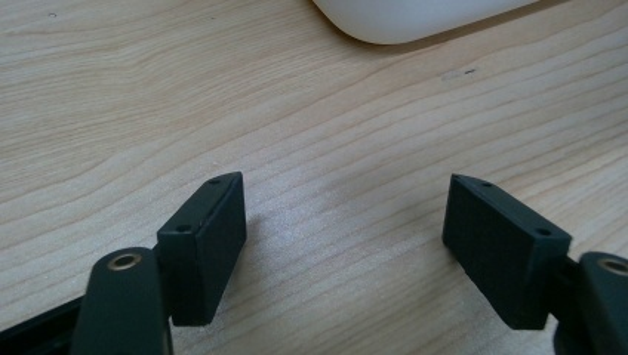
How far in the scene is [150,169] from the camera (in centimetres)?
11.8

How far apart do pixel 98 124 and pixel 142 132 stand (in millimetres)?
19

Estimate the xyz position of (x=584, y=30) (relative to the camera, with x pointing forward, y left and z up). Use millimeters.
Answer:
(158, -134, 73)

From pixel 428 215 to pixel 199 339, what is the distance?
0.268 feet

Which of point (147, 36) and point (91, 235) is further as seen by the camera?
point (147, 36)

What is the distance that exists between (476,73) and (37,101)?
0.621ft

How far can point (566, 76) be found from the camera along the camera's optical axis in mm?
143

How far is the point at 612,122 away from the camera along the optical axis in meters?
0.130

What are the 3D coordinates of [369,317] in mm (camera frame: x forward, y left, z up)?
(94, -16, -41)

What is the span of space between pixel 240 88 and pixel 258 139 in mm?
29

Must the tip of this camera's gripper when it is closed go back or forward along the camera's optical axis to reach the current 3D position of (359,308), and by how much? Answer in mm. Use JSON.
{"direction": "back", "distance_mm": 18}

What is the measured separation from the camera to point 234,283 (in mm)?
99

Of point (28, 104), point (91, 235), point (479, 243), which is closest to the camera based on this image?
point (479, 243)

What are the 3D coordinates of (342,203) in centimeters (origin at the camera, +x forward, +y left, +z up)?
(11.2, -1.0, -0.9)

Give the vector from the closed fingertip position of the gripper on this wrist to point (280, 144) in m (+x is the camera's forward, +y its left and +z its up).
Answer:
(0.011, 0.023, 0.020)

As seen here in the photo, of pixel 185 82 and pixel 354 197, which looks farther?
pixel 185 82

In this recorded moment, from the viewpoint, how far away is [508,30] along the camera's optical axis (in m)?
0.158

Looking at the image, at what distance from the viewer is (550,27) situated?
160 millimetres

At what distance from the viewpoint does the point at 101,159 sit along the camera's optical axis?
120 millimetres

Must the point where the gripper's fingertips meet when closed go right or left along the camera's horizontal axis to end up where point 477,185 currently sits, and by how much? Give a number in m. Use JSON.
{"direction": "right", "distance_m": 0.032}

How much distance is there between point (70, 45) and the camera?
151 mm

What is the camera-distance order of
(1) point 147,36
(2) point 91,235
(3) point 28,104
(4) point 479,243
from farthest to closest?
(1) point 147,36
(3) point 28,104
(2) point 91,235
(4) point 479,243

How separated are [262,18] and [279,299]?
13.5 cm

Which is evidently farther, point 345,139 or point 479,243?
point 345,139

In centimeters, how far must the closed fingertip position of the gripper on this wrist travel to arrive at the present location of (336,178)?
0.8

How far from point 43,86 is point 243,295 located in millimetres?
128

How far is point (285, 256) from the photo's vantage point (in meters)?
0.103
